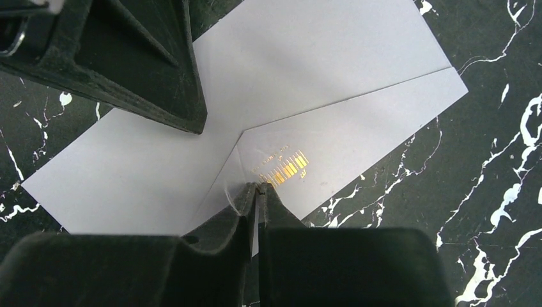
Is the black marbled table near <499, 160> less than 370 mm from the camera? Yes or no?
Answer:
Yes.
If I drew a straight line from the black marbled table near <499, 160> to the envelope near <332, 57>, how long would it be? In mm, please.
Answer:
117 mm.
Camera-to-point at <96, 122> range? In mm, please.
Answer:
143 mm.
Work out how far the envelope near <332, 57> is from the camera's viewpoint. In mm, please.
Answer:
144 mm.
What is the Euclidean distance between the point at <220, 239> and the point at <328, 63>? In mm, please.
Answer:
110 mm.
